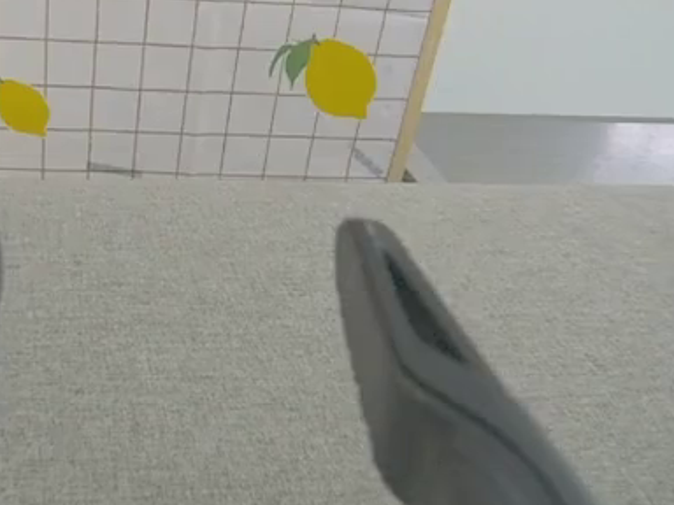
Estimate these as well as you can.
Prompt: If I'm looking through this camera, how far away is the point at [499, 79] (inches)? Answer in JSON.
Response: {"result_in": 48}

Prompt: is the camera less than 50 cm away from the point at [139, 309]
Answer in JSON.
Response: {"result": true}

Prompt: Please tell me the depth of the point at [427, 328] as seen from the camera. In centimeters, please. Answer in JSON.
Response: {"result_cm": 10}

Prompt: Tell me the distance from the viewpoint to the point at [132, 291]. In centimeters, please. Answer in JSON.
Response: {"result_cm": 31}

